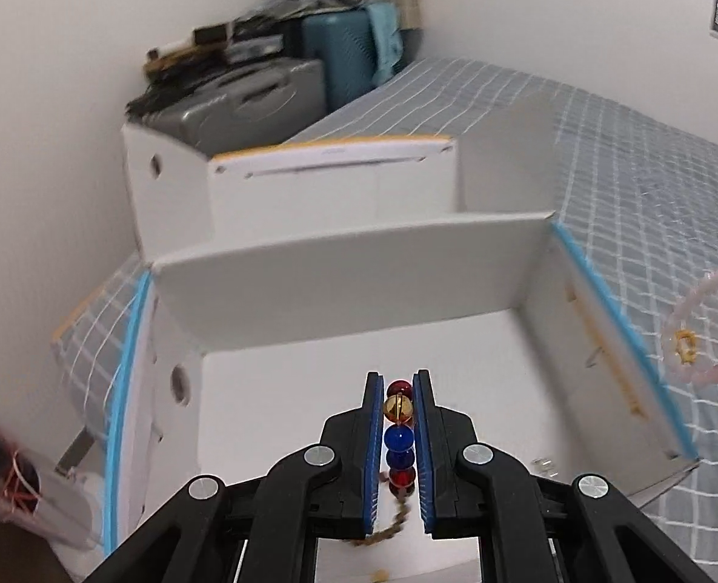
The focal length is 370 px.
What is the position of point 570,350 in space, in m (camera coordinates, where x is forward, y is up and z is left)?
(0.270, -0.049, -0.174)

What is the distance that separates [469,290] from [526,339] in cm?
7.8

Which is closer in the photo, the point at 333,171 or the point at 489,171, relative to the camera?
the point at 489,171

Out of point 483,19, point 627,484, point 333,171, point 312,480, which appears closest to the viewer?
point 312,480

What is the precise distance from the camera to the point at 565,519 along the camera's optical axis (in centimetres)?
5.7

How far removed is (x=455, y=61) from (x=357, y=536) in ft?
4.274

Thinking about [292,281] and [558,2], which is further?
[558,2]

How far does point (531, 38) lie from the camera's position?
88.6cm

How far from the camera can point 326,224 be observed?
0.478m

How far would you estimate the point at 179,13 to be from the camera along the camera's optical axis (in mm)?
623

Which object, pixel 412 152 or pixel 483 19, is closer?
pixel 412 152

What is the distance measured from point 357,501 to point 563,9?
50.95 inches

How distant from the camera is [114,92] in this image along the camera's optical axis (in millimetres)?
600

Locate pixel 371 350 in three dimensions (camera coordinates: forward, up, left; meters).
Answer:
(0.335, -0.054, -0.011)

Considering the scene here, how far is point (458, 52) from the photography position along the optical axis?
105.0 cm

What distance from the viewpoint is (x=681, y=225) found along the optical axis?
50.4cm

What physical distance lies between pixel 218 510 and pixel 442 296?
0.947 feet

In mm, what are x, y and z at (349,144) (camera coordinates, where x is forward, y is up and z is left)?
(463, 192, 15)

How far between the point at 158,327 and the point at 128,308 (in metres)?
0.175

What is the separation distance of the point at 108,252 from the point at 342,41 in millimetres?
777

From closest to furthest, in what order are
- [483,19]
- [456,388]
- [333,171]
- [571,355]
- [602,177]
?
[571,355], [456,388], [333,171], [602,177], [483,19]

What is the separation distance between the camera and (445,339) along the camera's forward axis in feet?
1.112

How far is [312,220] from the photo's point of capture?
0.475 meters
